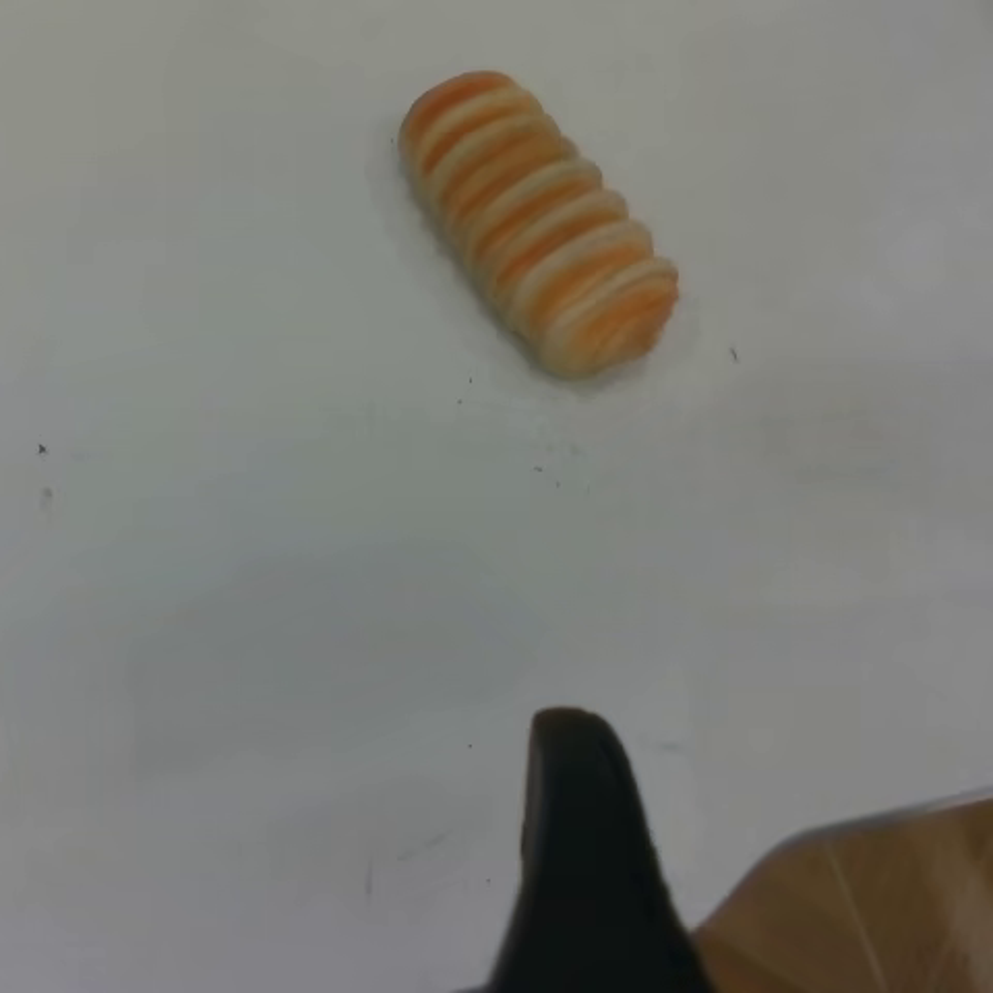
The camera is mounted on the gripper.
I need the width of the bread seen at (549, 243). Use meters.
0.062 m
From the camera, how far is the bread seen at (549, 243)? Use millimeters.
481 mm
